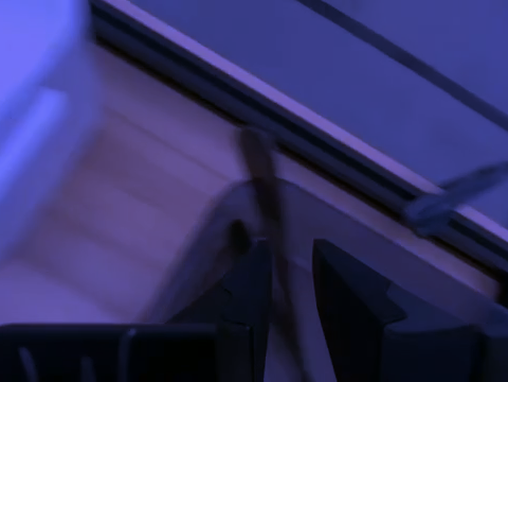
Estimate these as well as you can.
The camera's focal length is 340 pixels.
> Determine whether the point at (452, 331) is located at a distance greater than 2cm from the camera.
Yes
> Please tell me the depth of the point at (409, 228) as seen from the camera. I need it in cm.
Roughly 21.1cm from the viewpoint.
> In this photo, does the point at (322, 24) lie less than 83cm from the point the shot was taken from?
No
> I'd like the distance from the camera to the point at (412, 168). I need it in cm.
Depth: 119.1cm.
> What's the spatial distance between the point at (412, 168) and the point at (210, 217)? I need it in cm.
Close to 114.6cm.
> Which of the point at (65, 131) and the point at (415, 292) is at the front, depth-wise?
The point at (65, 131) is closest.
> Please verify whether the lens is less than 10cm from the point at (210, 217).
No
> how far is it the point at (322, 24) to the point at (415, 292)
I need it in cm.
Best guess: 130.2cm.
